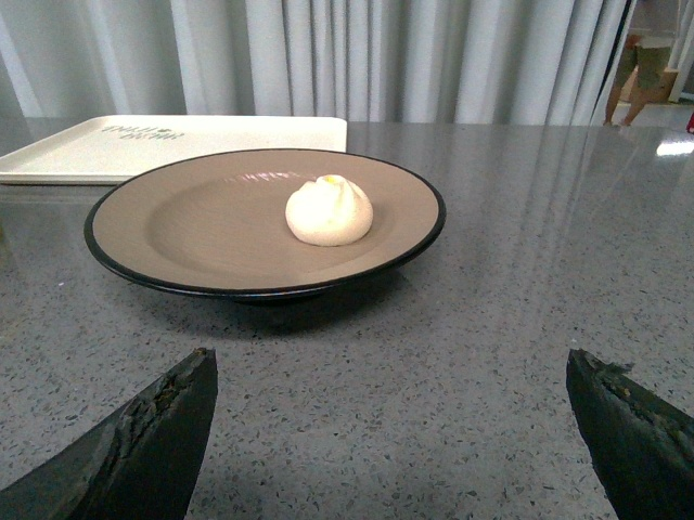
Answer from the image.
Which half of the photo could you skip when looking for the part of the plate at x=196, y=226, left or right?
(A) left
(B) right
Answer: (B)
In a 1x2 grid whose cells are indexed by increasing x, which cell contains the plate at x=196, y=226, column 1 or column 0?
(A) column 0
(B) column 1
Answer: (A)
